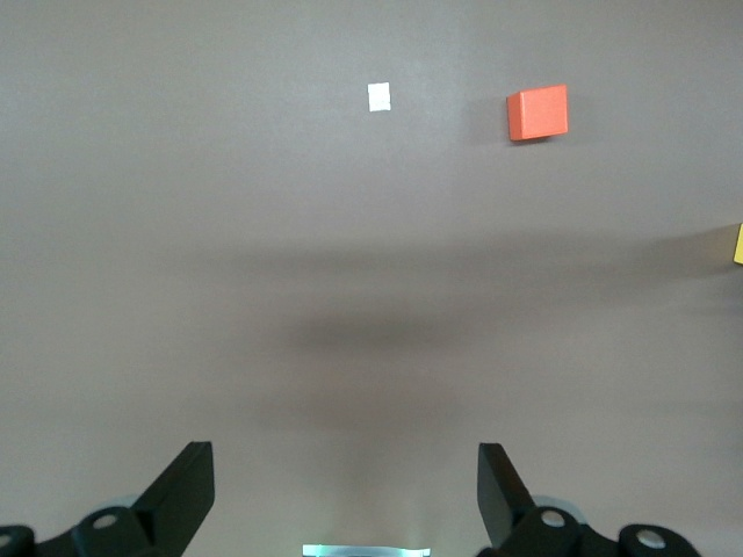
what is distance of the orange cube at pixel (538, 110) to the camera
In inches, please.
18.7 inches.
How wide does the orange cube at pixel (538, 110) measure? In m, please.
0.062 meters.
